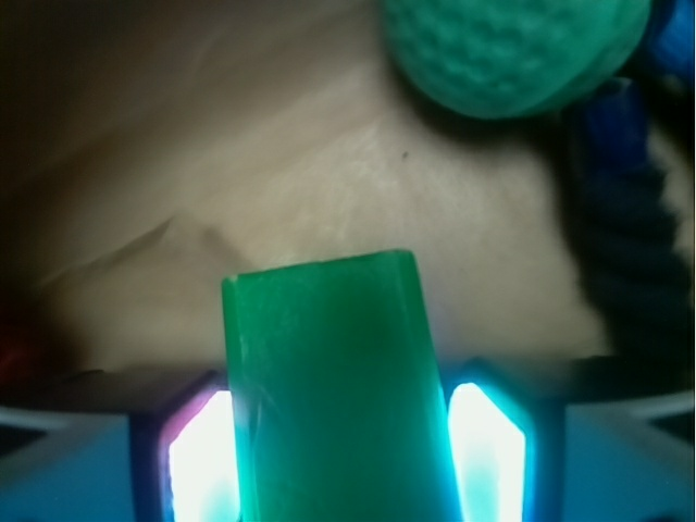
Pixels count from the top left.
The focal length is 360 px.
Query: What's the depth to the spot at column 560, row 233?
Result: 7.6 cm or so.
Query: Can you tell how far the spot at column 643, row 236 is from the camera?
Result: It's about 6.9 cm away.
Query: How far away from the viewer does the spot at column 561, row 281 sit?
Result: Depth: 7.6 cm.
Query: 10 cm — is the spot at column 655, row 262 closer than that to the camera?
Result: Yes.
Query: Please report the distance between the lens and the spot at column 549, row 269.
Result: 7.6 cm from the camera.
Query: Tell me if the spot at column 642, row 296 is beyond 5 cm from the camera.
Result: Yes.
